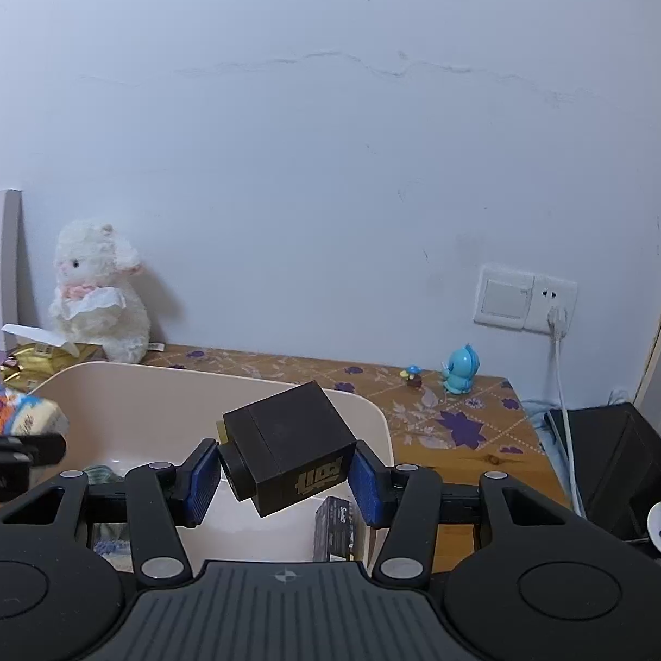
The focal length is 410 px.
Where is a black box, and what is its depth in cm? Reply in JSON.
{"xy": [288, 448], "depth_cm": 12.6}
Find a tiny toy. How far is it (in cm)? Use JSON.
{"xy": [413, 377], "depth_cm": 55.9}
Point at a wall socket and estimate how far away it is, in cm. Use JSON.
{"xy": [527, 299], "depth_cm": 53.1}
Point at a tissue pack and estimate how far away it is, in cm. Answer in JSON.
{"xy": [16, 419], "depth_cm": 20.0}
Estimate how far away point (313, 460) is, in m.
0.123
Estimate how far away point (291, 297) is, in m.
0.603
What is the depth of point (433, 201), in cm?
50.5
